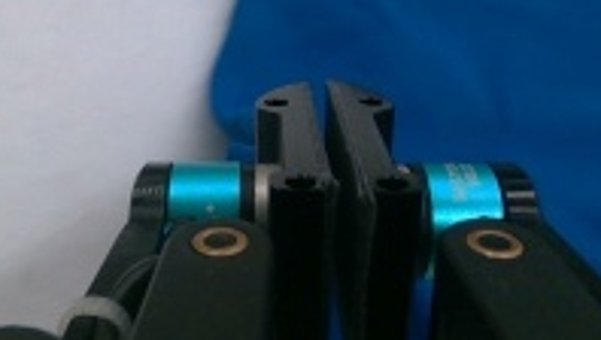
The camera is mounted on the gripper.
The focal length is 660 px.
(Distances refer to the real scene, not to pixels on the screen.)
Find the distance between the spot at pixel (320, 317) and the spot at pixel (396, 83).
The straight-line distance between the spot at pixel (320, 317) and the spot at pixel (396, 83) is 10.4 centimetres.
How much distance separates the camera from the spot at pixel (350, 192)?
From where the picture was taken, the spot at pixel (350, 192) is about 9.1 centimetres away.
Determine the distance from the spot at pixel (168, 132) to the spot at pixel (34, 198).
A straight line from the spot at pixel (168, 132) to the spot at pixel (34, 198) would be 3.5 centimetres long.
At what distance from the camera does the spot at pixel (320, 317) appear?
The distance between the lens and the spot at pixel (320, 317) is 8.9 centimetres.
